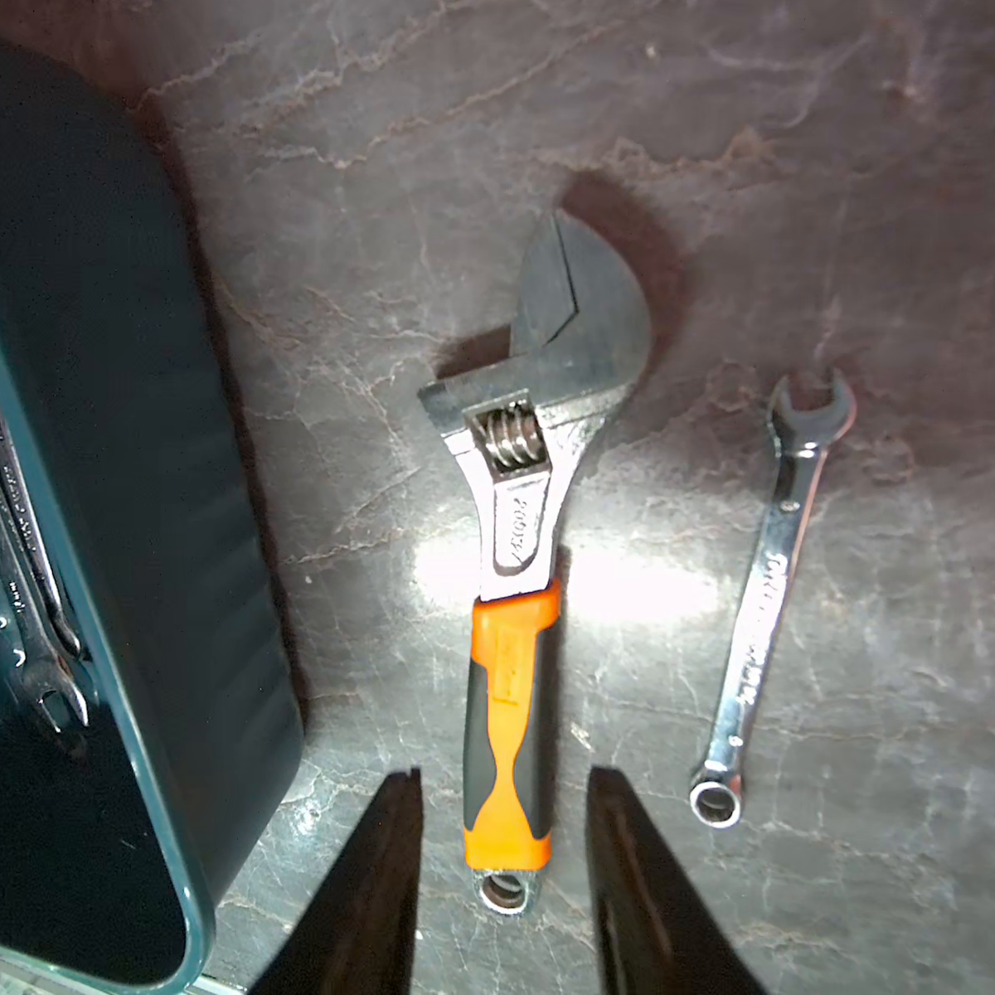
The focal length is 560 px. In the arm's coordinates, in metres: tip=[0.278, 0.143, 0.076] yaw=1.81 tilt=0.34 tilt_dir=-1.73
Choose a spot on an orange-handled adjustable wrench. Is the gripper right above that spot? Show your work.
Orange-handled adjustable wrench: at (512, 552)
Where the gripper would land: (576, 606)
Error right in the image ≈ -0.015 m
Error up in the image ≈ 0.017 m
Image right, in the arm's axes = (cos(yaw), sin(yaw)) = (cos(1.81), sin(1.81)) = (-0.237, 0.972)
Image up, in the arm's axes = (-sin(yaw), cos(yaw)) = (-0.972, -0.237)
Move = error right × image right + error up × image up = -0.015 × (-0.237, 0.972) + 0.017 × (-0.972, -0.237) = (-0.013, -0.019) m
Goal = tip + move = (0.278, 0.143) + (-0.013, -0.019) = (0.265, 0.124) m
Distance to move = √((-0.013)² + (-0.019)²) = 0.023 m
Lined up (within 0.02 m)? 0.023 ≥ 0.02, so no
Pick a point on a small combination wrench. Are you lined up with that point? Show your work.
Small combination wrench: at (768, 594)
Where the gripper would land: (576, 606)
Error right in the image ≈ 0.047 m
Error up in the image ≈ 0.012 m
Image right, in the arm's axes = (cos(yaw), sin(yaw)) = (cos(1.81), sin(1.81)) = (-0.237, 0.972)
Image up, in the arm's axes = (-sin(yaw), cos(yaw)) = (-0.972, -0.237)
Move = error right × image right + error up × image up = 0.047 × (-0.237, 0.972) + 0.012 × (-0.972, -0.237) = (-0.023, 0.043) m
Goal = tip + move = (0.278, 0.143) + (-0.023, 0.043) = (0.255, 0.186) m
Distance to move = √((-0.023)² + 0.043²) = 0.049 m
Lined up (within 0.02 m)? 0.049 ≥ 0.02, so no
